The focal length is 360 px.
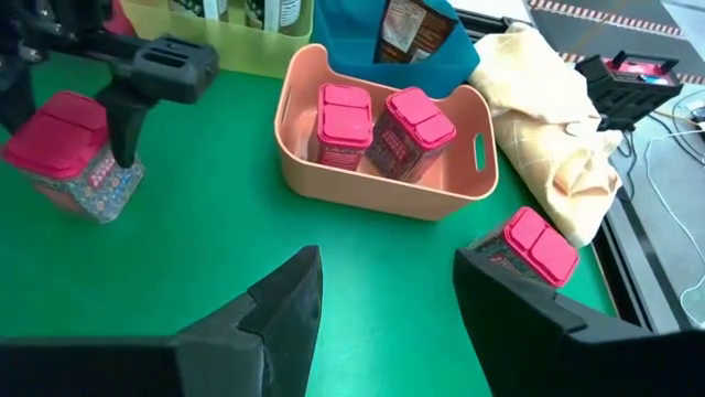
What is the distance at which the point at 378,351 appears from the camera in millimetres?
306

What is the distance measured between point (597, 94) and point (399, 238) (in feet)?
5.46

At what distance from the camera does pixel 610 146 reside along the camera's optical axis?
0.46m

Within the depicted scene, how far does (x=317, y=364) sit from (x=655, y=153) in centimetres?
249.2

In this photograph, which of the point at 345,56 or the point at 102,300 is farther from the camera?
the point at 345,56

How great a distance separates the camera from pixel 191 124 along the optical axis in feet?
1.19

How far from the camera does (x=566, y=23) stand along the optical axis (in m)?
2.43

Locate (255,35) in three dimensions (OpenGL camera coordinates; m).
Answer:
(-0.106, 0.169, -0.362)

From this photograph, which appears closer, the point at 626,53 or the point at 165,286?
the point at 165,286

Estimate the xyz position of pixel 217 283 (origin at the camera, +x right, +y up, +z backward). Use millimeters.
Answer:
(-119, -70, -298)

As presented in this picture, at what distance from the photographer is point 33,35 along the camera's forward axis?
0.17 metres

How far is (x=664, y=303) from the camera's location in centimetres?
153.0

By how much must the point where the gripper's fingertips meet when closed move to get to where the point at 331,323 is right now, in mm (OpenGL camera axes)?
(-34, -88, -197)

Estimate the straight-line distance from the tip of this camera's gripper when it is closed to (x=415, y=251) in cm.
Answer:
25.7

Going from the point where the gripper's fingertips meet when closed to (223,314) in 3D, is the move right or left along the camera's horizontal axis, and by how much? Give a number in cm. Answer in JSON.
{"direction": "left", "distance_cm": 3.5}

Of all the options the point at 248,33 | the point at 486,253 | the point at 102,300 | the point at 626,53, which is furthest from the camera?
the point at 626,53

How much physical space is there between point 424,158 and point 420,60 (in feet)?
0.54

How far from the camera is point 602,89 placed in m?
1.55

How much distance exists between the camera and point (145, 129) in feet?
1.14

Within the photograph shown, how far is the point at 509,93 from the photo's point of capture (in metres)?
0.44

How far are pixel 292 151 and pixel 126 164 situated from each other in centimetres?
15.4

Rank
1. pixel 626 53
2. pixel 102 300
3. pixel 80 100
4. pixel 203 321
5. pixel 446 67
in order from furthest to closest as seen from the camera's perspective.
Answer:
pixel 626 53 → pixel 446 67 → pixel 102 300 → pixel 80 100 → pixel 203 321

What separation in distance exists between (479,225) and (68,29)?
37.7cm

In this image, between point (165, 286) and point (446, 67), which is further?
point (446, 67)

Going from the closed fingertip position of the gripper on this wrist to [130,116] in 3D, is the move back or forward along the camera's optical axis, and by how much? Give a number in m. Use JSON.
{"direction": "forward", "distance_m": 0.111}

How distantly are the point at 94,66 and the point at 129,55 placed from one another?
0.710ft

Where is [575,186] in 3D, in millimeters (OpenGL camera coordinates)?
(252, 16, -409)
